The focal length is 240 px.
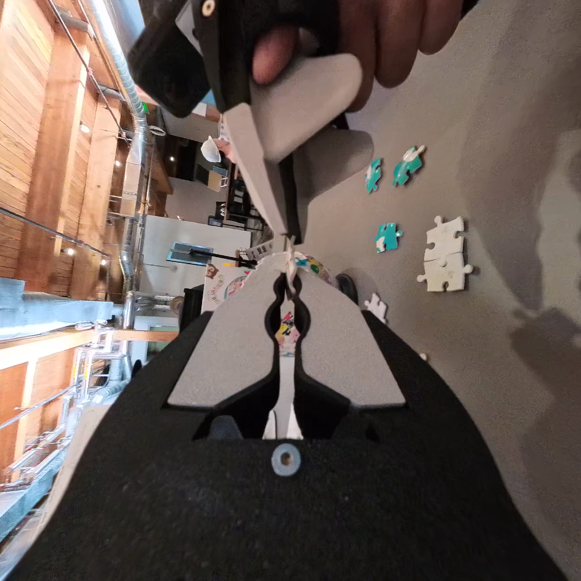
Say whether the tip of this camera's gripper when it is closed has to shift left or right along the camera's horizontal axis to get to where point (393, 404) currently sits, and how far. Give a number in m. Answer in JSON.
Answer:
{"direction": "right", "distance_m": 0.028}

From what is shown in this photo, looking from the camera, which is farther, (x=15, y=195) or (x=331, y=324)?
(x=15, y=195)

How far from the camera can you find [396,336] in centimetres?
8.3

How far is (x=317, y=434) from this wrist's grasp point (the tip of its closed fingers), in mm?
270

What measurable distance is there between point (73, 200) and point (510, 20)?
5.94 meters

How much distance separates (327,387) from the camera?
0.219 feet

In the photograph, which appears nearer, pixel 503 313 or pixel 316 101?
pixel 316 101

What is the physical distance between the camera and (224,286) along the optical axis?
63.2 centimetres

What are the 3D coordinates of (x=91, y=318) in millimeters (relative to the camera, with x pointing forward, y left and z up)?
(3609, 2946, -419)

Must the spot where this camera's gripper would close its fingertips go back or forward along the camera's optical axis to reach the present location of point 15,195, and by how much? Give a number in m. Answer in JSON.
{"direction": "forward", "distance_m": 3.034}

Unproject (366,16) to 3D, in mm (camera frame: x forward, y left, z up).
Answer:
(108, -34, 121)

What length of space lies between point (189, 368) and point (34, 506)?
5993mm

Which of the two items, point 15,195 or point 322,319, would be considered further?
point 15,195

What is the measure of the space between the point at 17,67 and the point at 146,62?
5.03 metres

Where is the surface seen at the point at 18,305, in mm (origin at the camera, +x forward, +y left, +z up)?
(2266, 2534, -139)

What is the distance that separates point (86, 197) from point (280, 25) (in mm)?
6121

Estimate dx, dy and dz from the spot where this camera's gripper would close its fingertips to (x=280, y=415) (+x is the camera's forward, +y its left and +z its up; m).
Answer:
(0.384, 0.020, -0.280)

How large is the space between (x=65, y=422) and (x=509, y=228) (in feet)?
19.55

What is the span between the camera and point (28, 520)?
3.36 meters

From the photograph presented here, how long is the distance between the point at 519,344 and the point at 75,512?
0.590 ft

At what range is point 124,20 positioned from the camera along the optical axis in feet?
12.21

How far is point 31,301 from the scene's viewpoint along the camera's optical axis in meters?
2.46

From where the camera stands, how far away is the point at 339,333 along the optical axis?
8.5cm

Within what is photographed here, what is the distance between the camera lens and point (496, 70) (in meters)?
0.15

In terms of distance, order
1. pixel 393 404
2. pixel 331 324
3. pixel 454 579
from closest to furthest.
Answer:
pixel 454 579
pixel 393 404
pixel 331 324

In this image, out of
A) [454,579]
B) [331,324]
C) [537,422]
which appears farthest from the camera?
[537,422]

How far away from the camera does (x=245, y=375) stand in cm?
7.0
